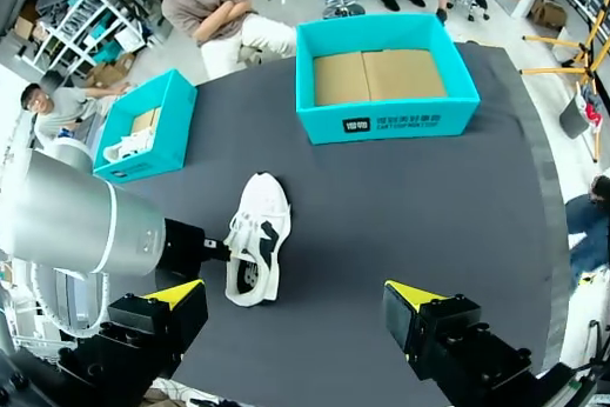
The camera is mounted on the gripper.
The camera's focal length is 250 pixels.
If a radar at the camera scanned the scene, which of the shoe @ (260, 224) or the sneaker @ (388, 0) would give the longer echo delay?

the sneaker

If the gripper were lined up over the sneaker but meant to reach the shoe, which way should it shift in the image, left or right?

left

A guess about which side of the shoe the sneaker is on turned out correct. Which side was guessed, left or right?

right

A robot must accept the correct claim about distance to the camera. Which does it accept: the shoe is nearer or the sneaker is nearer?

the shoe is nearer

